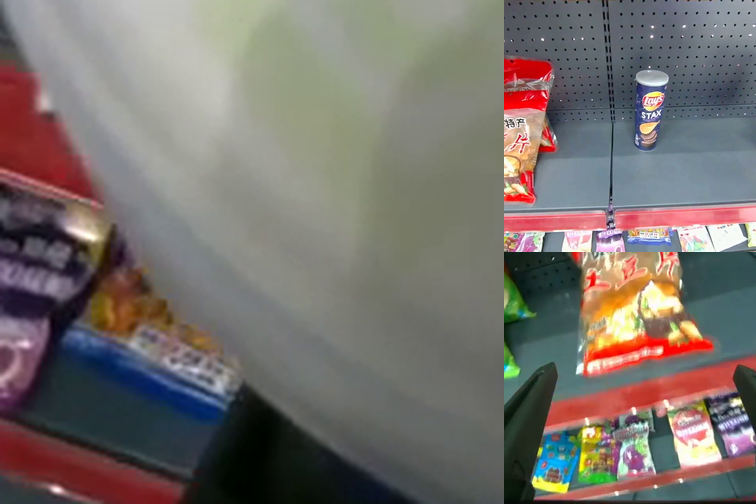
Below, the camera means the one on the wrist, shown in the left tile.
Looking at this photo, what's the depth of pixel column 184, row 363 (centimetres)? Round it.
72 centimetres
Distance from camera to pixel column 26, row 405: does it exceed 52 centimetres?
Yes
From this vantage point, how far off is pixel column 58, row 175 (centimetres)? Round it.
36 centimetres
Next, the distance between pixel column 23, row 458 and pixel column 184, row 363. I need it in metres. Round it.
0.13 metres
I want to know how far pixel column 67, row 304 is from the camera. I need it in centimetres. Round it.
76 centimetres
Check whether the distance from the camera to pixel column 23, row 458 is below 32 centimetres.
No
